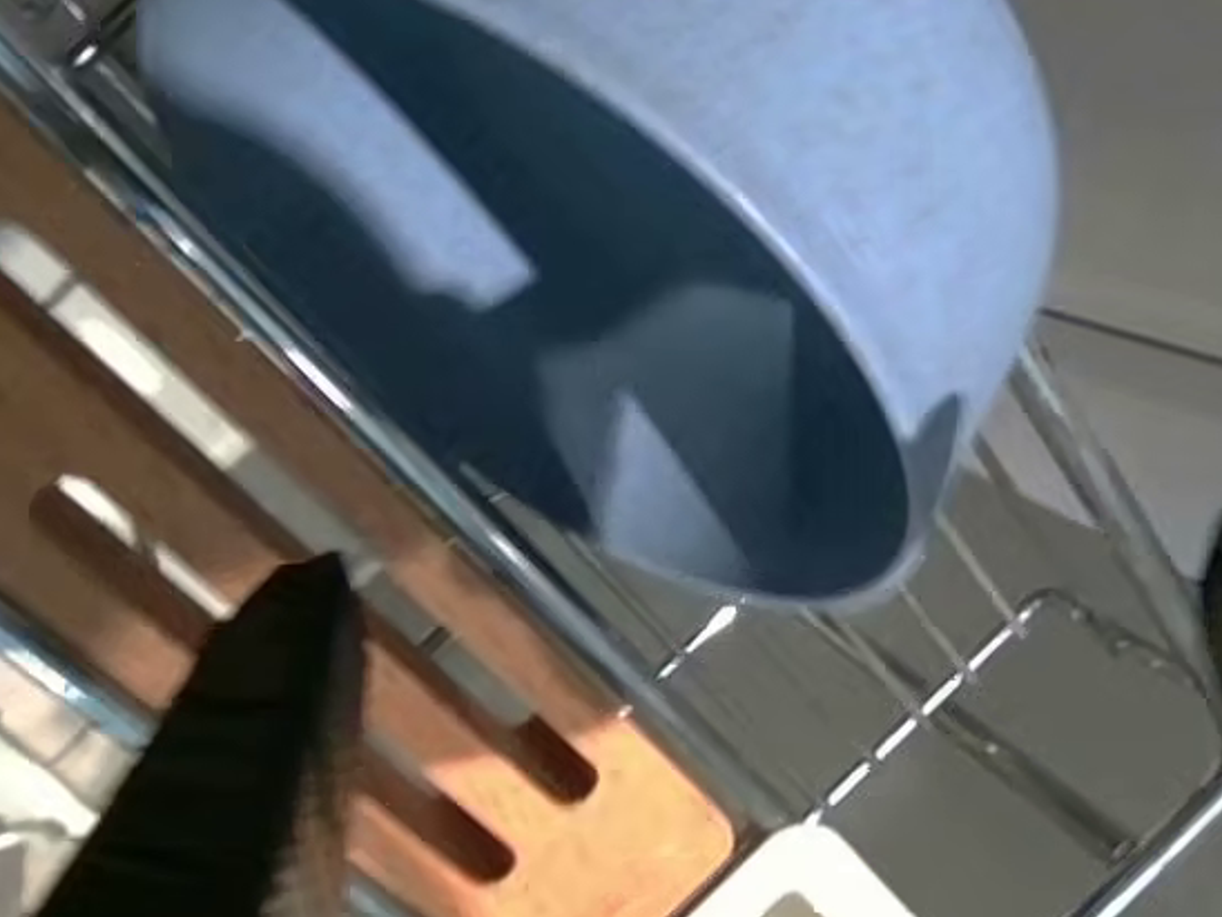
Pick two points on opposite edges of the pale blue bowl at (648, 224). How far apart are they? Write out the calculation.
Real size ≈ 9.6 cm
Edges: (204, 224), (1055, 224)
Size in the image = 1055 - 204 = 851 px
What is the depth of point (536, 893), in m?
0.21
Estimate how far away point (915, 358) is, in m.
0.14
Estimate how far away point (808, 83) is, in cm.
12.5
